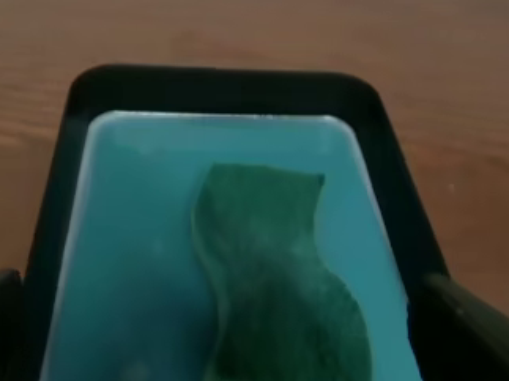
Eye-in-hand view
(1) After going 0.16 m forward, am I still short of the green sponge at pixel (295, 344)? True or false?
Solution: False
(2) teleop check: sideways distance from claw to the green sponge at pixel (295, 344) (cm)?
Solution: Right by 3.1 cm
